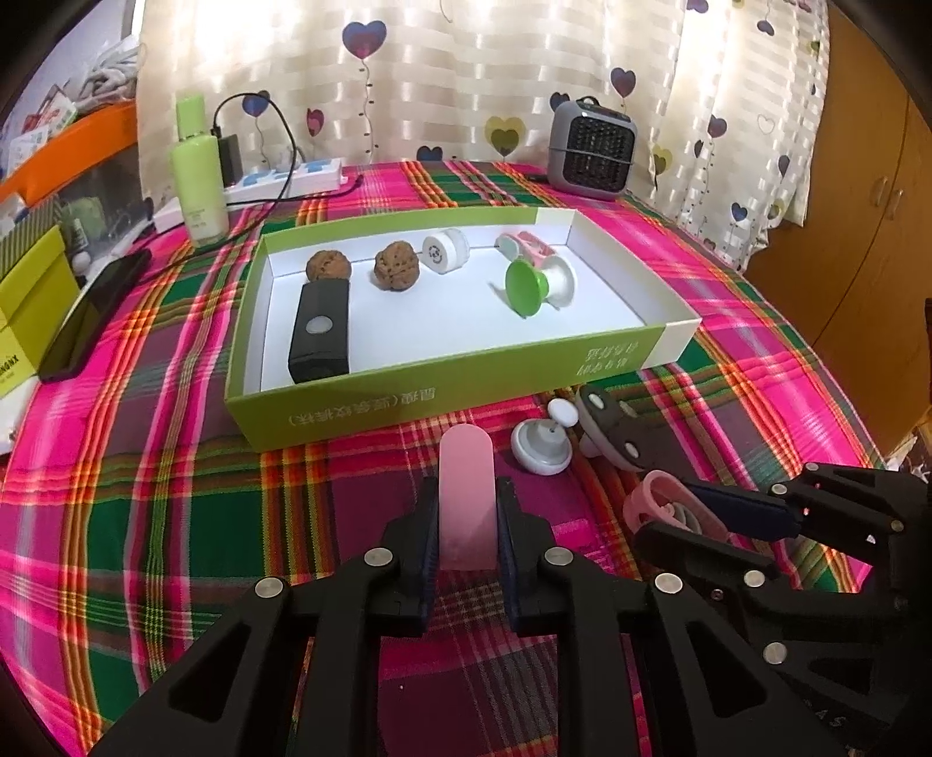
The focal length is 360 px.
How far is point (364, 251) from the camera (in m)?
0.225
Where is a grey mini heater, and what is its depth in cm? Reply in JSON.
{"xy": [593, 137], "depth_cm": 33.8}
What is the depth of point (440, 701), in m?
0.083
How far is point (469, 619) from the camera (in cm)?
10.3
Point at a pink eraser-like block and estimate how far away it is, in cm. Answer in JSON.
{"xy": [467, 463], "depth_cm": 11.1}
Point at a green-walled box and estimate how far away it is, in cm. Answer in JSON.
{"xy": [425, 366], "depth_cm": 12.7}
